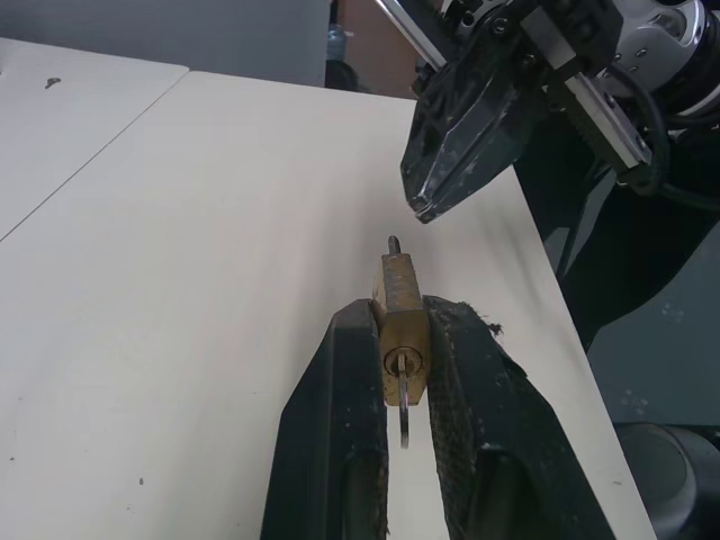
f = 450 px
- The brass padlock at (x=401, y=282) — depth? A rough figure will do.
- 0.10 meters.
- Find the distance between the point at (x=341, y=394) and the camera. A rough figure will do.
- 0.07 meters.
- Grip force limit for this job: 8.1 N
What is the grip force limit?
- 8.1 N
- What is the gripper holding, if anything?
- It is holding a padlock with a key in it.
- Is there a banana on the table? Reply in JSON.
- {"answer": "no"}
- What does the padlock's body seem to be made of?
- Brass-coloured metal
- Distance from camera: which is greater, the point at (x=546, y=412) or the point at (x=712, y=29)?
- The point at (x=712, y=29).
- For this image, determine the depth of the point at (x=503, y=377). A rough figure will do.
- 0.07 meters.
